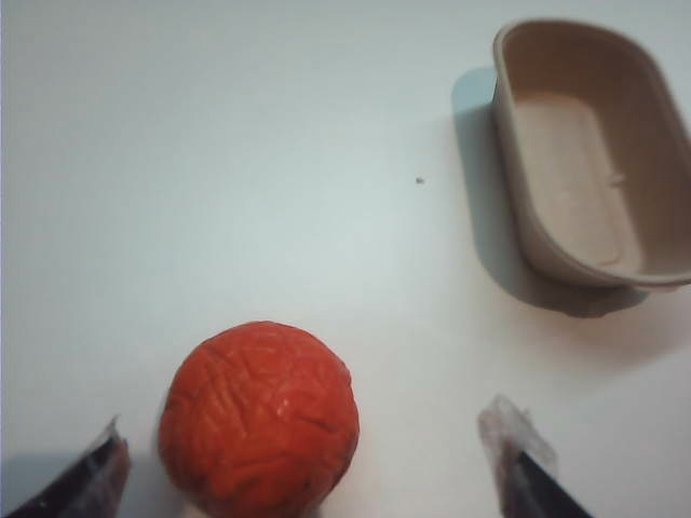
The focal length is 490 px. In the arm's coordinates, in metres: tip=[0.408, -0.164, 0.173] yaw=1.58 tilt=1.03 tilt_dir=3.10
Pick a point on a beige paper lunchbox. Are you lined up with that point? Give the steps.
Beige paper lunchbox: at (594, 139)
Where the gripper would land, going straight down: (302, 493)
Offset right in the image ≈ 0.182 m
Offset up in the image ≈ 0.229 m
Image right, in the arm's axes = (cos(yaw), sin(yaw)) = (cos(1.58), sin(1.58)) = (-0.009, 1.000)
Image up, in the arm's axes = (-sin(yaw), cos(yaw)) = (-1.000, -0.009)
Move = offset right × image right + offset up × image up = 0.182 × (-0.009, 1.000) + 0.229 × (-1.000, -0.009) = (-0.231, 0.180) m
Goal = tip + move = (0.408, -0.164) + (-0.231, 0.180) = (0.177, 0.016) m
Length of the move = √((-0.231)² + 0.180²) = 0.293 m
Lined up (within 0.02 m)? 0.293 ≥ 0.02, so no
